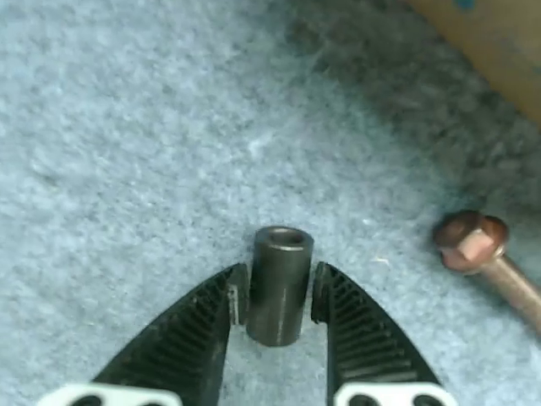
z offset the spot at pixel x=57, y=314 from the spot at pixel x=331, y=107: 0.9 inches.
Distance (the spot at pixel x=435, y=74, the spot at pixel x=57, y=314): 5.7 inches.
the spot at pixel x=190, y=191 z-depth: 4.7 inches.
the spot at pixel x=155, y=184 distance to camera: 4.7 inches.
the spot at pixel x=153, y=85 distance from lens: 4.3 inches.
the spot at pixel x=95, y=97 distance from viewpoint: 4.4 inches.
distance the spot at pixel x=190, y=191 to the spot at pixel x=153, y=85: 1.3 inches.
